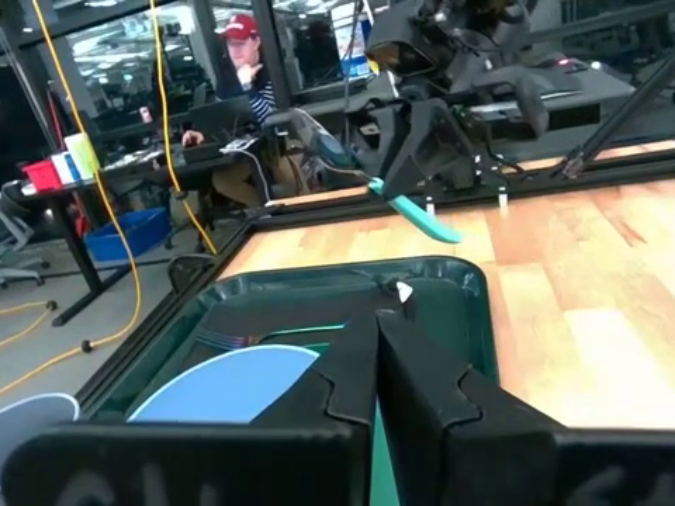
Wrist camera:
more distant: the surface at x=459, y=26 or the surface at x=281, y=323 ... The surface at x=281, y=323.
farther from viewpoint the surface at x=384, y=204 vs the surface at x=10, y=73 ... The surface at x=10, y=73.
the surface at x=452, y=377 range from camera ... 73 mm.
depth of the surface at x=99, y=281 ... 3041 mm.
the surface at x=37, y=364 z-depth ... 2324 mm.
3D dist the surface at x=452, y=377 to the surface at x=10, y=73 ... 4444 mm.
the surface at x=99, y=281 → the surface at x=281, y=323 length ... 2979 mm.
